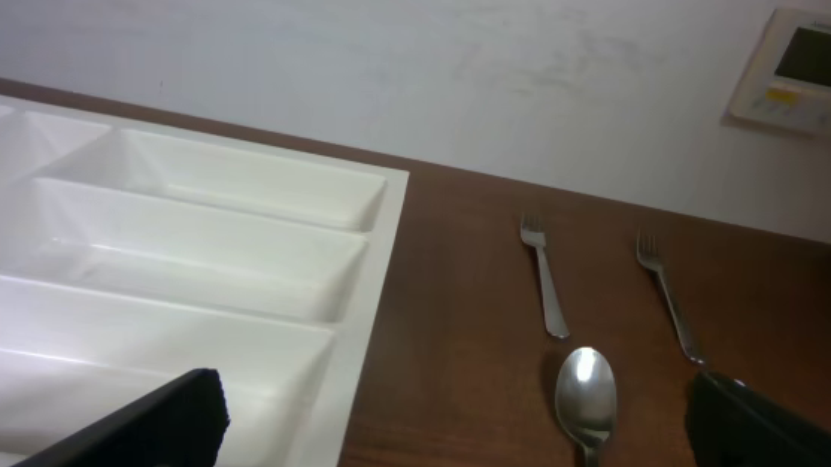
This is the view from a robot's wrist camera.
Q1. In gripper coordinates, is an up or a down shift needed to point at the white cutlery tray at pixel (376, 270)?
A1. Down

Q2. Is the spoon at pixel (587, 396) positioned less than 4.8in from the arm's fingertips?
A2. No

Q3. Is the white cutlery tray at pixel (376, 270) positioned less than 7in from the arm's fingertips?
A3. No

